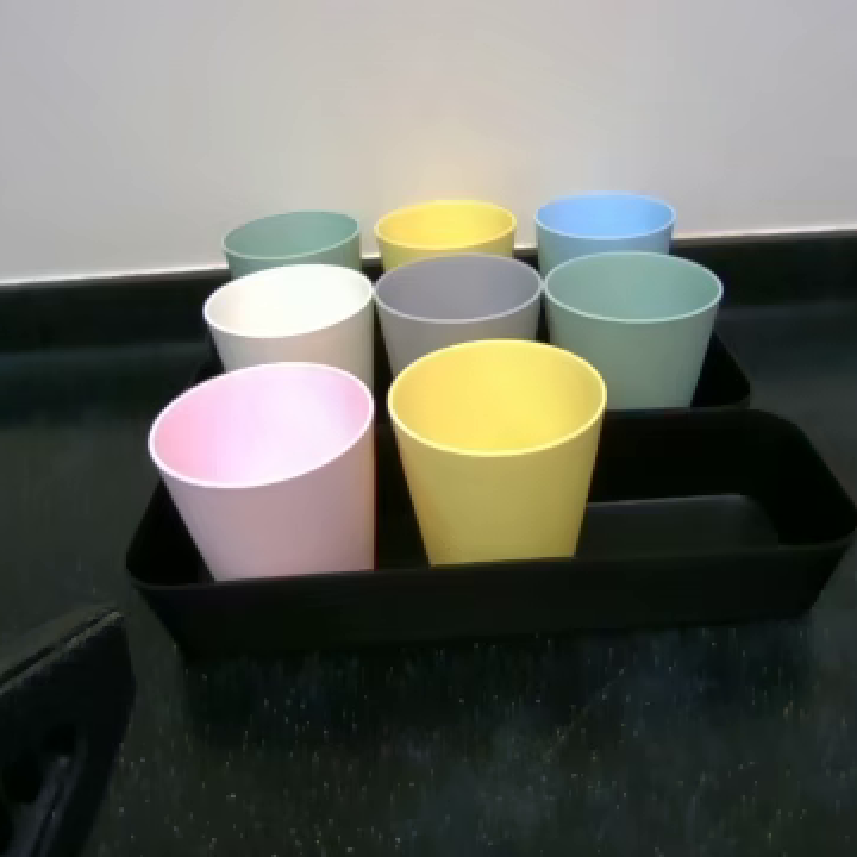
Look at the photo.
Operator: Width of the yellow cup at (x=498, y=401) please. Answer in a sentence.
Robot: The true width of the yellow cup at (x=498, y=401) is 6.9 centimeters.
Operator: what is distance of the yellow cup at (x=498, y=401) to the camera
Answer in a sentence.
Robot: From the viewpoint of this photo, the yellow cup at (x=498, y=401) is 33.1 centimeters away.
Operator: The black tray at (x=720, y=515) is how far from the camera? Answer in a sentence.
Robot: In camera coordinates, the black tray at (x=720, y=515) has a depth of 35.5 centimeters.
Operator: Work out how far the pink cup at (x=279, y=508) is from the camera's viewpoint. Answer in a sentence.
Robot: From the look of it, the pink cup at (x=279, y=508) is 25.2 centimeters from the camera.
